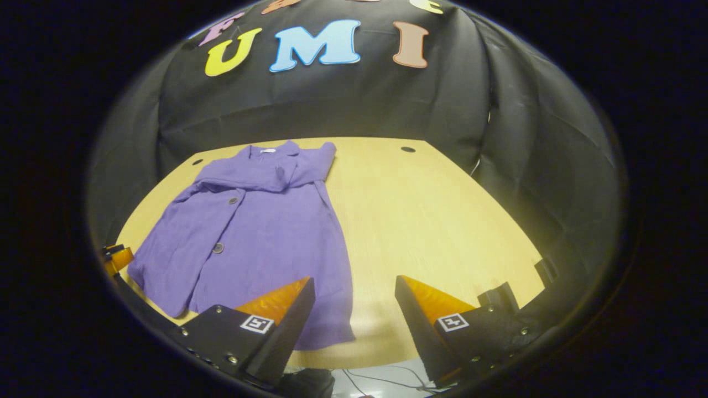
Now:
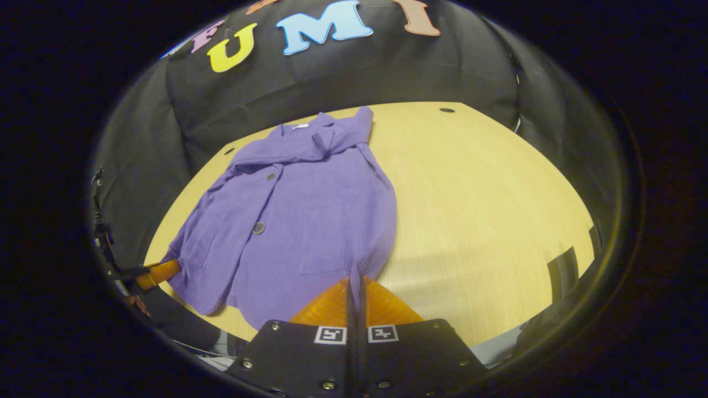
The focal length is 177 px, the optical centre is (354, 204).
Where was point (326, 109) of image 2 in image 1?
[296, 135]
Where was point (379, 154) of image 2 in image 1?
[335, 190]
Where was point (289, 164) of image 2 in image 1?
[250, 191]
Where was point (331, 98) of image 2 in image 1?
[302, 124]
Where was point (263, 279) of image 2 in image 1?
[224, 296]
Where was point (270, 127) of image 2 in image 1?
[240, 145]
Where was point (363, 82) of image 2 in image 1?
[335, 112]
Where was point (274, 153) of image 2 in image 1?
[239, 177]
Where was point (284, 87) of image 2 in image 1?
[262, 105]
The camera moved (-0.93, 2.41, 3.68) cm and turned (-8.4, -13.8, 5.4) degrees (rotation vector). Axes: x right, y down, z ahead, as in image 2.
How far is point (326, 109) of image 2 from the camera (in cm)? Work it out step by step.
In image 1: (296, 135)
Lens distortion: too large to triangulate
Depth ≈ 59.0 cm
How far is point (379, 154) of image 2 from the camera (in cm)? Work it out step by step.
In image 1: (335, 190)
Lens distortion: too large to triangulate
Depth ≈ 30.9 cm
